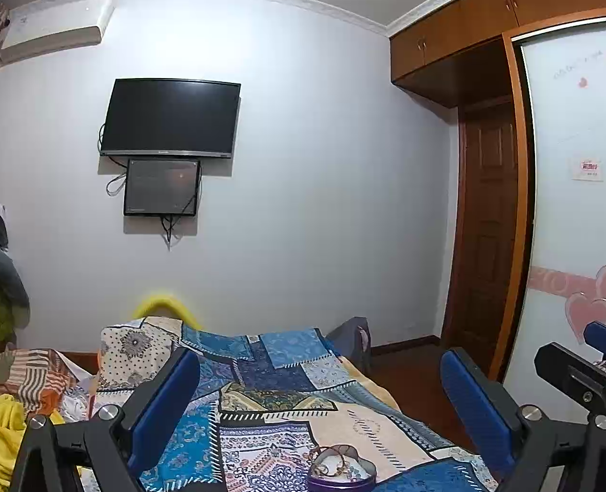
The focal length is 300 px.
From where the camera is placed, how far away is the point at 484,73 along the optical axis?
1.37m

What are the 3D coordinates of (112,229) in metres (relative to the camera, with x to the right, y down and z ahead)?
(-1.010, -0.103, 1.327)

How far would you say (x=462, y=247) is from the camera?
6.719 ft

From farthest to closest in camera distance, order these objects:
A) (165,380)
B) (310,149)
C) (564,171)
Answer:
(310,149), (564,171), (165,380)

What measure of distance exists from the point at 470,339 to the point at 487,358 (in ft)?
0.75

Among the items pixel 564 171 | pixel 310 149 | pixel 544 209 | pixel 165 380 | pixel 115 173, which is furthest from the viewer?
pixel 310 149

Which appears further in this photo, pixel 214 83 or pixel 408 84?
pixel 408 84

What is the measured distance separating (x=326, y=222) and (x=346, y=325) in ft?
2.09

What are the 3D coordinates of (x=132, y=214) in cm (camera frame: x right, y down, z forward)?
(-86.1, -17.2, 130.9)

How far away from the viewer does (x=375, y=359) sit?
2005 mm

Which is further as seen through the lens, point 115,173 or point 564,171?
point 115,173

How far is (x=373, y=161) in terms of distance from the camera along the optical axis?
1872 mm

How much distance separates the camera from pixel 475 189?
192.6 cm

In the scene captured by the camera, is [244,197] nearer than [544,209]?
No

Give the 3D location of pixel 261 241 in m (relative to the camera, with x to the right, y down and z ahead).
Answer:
(-0.232, -0.026, 1.645)

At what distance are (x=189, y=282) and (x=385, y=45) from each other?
2.16 metres

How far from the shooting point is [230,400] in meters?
0.50

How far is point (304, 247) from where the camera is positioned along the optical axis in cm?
174.2

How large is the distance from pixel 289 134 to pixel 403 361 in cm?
173.6

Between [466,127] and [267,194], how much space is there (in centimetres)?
167.4

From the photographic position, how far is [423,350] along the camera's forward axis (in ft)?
6.96

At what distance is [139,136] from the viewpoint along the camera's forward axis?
4.164 feet

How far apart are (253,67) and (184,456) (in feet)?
5.99
